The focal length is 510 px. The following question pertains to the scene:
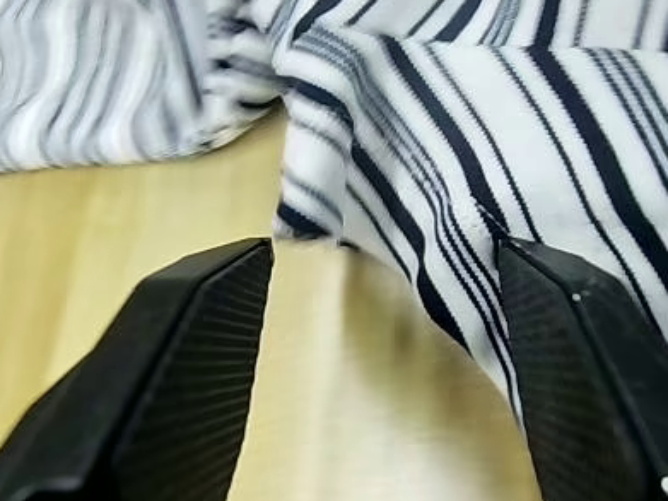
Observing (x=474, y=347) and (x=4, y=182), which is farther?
(x=4, y=182)

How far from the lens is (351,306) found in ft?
0.41

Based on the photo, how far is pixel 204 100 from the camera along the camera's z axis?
162 millimetres

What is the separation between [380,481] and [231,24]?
0.13m

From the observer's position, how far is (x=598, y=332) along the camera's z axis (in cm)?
6.0

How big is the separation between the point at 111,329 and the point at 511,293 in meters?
0.06

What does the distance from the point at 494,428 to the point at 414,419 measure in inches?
0.73

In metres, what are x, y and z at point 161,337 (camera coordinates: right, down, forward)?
(-0.020, 0.010, 0.066)

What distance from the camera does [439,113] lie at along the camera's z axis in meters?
0.11

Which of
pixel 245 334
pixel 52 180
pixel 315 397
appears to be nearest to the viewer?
pixel 245 334

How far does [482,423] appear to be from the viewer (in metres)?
0.11

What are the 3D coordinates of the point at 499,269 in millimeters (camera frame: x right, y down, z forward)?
(29, 3, 87)

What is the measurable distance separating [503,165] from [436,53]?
0.03m

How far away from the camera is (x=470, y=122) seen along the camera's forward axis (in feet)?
0.35

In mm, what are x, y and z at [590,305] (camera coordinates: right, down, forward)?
(33, 7, 63)

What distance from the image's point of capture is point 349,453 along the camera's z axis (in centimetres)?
12.5

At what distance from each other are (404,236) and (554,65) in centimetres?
4.9

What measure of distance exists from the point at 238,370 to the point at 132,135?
0.12 metres

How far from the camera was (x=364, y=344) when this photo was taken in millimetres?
125

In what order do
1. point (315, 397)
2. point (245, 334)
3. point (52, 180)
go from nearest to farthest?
point (245, 334) < point (315, 397) < point (52, 180)

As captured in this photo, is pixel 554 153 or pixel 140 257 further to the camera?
pixel 140 257

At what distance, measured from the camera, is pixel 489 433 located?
4.37 inches

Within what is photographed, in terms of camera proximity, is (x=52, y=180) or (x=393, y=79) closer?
(x=393, y=79)
